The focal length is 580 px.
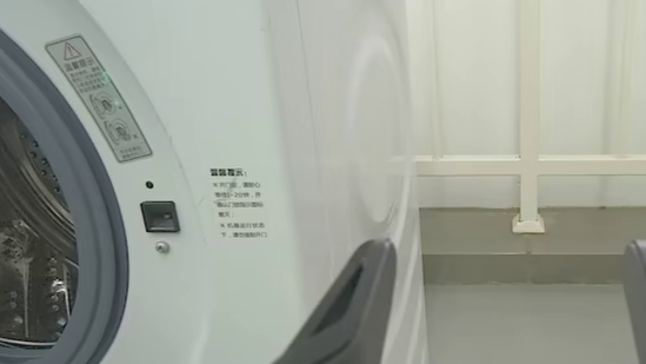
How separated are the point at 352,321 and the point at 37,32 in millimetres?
379

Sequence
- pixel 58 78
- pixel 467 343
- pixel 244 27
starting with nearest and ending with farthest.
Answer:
pixel 244 27 → pixel 58 78 → pixel 467 343

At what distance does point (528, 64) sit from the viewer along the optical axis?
1.155m

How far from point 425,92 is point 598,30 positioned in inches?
16.49

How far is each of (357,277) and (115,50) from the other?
332 mm

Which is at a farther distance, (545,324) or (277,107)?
(545,324)

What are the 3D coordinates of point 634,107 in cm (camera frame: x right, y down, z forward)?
(71.0, -18.0, 122.7)

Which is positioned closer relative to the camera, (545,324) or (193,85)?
(193,85)

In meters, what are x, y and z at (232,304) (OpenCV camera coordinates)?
(-0.058, 0.081, 0.407)

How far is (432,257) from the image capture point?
1.216m

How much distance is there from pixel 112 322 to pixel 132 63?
0.647 feet

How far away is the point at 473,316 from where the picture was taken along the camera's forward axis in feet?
3.573

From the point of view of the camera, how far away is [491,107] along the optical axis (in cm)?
130.6

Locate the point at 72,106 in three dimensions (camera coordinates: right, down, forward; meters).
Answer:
(-0.152, -0.046, 0.417)

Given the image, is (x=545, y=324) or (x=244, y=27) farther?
(x=545, y=324)

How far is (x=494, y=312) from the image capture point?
3.584ft

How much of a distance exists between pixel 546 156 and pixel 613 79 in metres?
0.244

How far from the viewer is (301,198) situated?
15.18 inches

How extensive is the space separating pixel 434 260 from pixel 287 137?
0.904m

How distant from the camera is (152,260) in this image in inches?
17.18

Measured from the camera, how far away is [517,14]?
122.9 centimetres

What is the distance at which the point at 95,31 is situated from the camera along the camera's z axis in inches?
15.38

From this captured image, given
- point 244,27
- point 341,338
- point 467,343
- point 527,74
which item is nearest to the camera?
point 341,338
